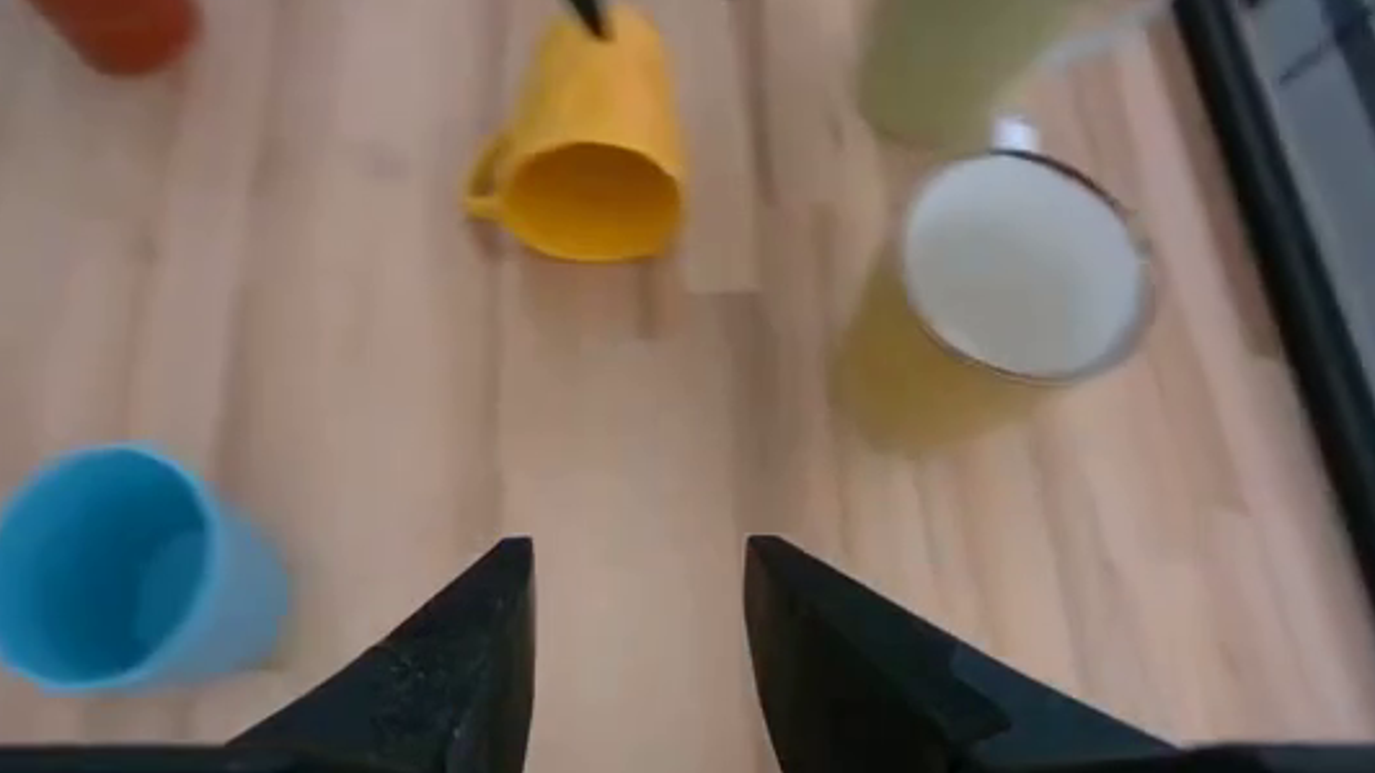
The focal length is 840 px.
Input: A person stands across from the camera looking straight at it. To that person, is the handle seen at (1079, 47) on the left or right side of the yellow mug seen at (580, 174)?
Output: left
Input: In image coordinates where x increases rightward, what sign, negative or positive, does the horizontal displacement from the handle to the yellow mug have?
Output: negative
